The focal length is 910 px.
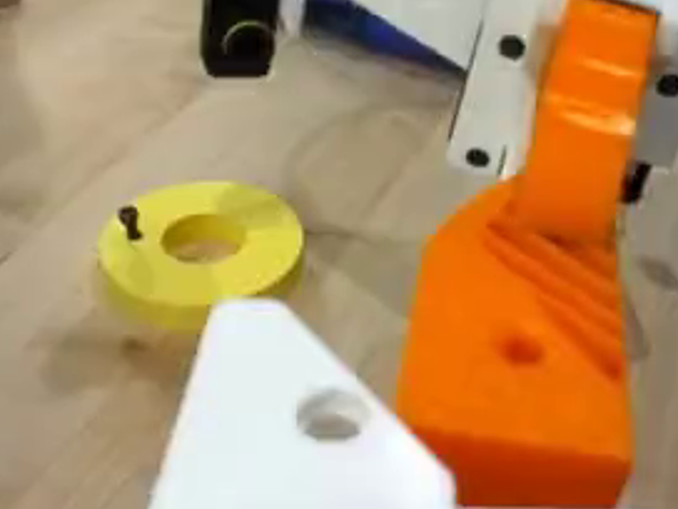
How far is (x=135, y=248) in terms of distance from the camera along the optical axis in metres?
0.417

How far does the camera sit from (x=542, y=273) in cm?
17.3

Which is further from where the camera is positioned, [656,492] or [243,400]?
[656,492]

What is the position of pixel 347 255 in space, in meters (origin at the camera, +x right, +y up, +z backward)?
(0.005, 0.000, -0.439)

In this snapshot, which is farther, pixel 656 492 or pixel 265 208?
pixel 265 208

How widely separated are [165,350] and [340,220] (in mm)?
115

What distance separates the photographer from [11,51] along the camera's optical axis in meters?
0.587

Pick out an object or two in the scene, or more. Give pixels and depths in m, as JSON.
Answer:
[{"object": "small dark peg", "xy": [130, 225], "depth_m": 0.416}]

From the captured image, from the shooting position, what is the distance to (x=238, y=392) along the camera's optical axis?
142 mm

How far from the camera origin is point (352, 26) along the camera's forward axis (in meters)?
0.595

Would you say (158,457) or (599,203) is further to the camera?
(158,457)

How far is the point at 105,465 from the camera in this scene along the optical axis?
1.138ft

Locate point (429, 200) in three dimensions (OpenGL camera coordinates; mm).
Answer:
(48, 28, -474)

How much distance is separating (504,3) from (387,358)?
0.585ft

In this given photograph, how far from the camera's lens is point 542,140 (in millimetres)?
179

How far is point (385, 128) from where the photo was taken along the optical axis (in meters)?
0.527

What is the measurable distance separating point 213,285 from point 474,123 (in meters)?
0.161

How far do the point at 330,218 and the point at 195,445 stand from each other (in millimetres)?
332
